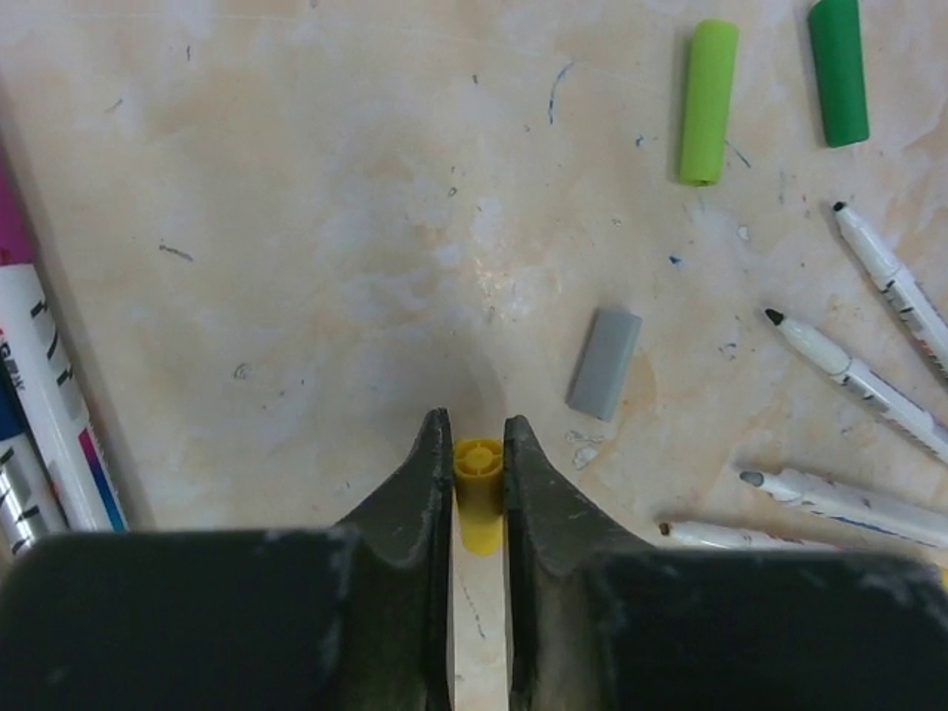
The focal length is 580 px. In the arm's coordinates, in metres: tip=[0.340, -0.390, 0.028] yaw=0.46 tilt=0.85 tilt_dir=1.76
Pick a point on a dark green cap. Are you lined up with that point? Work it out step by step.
Dark green cap: at (834, 37)
Going straight down, the gripper lands at: (475, 424)
Error right in the picture ≈ 0.106 m
Error up in the picture ≈ 0.110 m
Picture right, in the arm's axes = (cos(yaw), sin(yaw)) = (cos(0.46), sin(0.46)) = (0.896, 0.444)
Picture up, in the arm's axes = (-sin(yaw), cos(yaw)) = (-0.444, 0.896)
Move = error right × picture right + error up × picture up = 0.106 × (0.896, 0.444) + 0.110 × (-0.444, 0.896) = (0.046, 0.146) m
Target = tip + move = (0.340, -0.390) + (0.046, 0.146) = (0.386, -0.244) m
Length of the move = √(0.046² + 0.146²) = 0.153 m
Lined up (within 0.02 m)? 0.153 ≥ 0.02, so no
